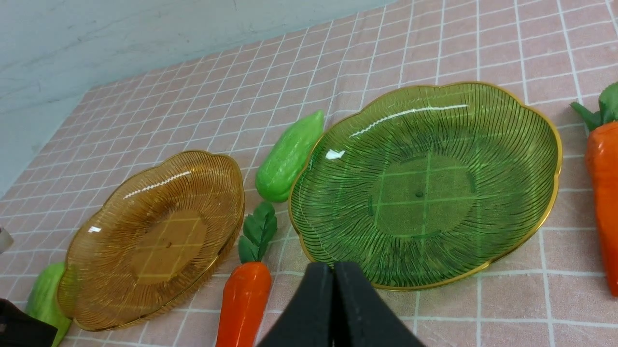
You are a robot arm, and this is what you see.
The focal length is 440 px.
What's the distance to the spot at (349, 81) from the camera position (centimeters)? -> 60.2 cm.
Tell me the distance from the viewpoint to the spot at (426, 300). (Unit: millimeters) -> 350 mm.
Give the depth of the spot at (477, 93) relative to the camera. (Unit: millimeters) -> 438 mm.
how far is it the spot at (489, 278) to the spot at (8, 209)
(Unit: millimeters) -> 867 mm.
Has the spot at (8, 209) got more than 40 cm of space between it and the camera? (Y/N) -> Y.
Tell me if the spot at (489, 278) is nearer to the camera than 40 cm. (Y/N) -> Y.
